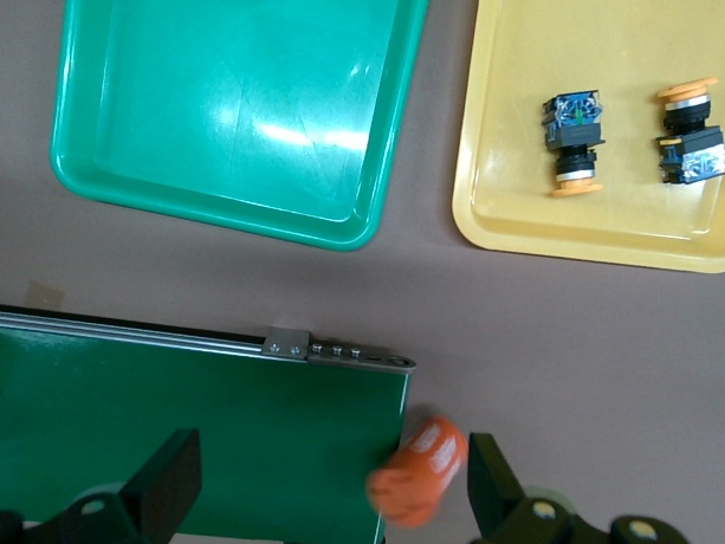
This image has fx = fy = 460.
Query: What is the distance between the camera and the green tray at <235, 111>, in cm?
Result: I'd say 36.7 cm.
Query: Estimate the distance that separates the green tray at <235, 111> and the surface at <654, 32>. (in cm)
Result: My estimate is 34.7 cm.
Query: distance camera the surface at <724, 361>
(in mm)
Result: 421 mm or so.
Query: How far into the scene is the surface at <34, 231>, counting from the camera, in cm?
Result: The camera is 37.6 cm from the surface at <34, 231>.
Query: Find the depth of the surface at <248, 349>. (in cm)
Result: It's roughly 33.7 cm from the lens.
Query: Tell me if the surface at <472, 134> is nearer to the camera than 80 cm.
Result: Yep
